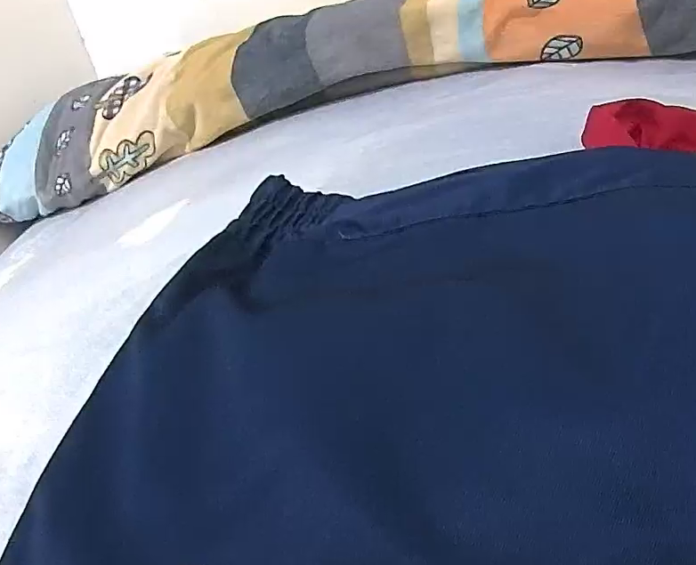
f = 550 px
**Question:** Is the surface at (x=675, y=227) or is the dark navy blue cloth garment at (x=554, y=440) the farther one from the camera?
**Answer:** surface at (x=675, y=227)

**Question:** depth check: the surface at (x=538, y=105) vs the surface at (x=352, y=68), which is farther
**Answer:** surface at (x=352, y=68)

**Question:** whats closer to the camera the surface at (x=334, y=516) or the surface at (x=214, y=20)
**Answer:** surface at (x=334, y=516)

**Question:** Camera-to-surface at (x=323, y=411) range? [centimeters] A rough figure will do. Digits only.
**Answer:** 15

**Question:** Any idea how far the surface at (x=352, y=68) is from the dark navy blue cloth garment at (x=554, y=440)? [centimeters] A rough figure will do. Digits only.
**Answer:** 59

